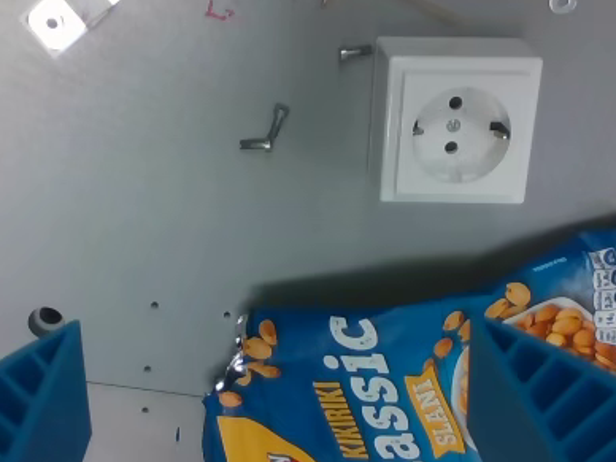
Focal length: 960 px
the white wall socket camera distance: 0.41 metres
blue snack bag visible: YES
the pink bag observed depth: Pink bag not visible
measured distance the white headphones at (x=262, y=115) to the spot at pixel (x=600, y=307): Not in frame
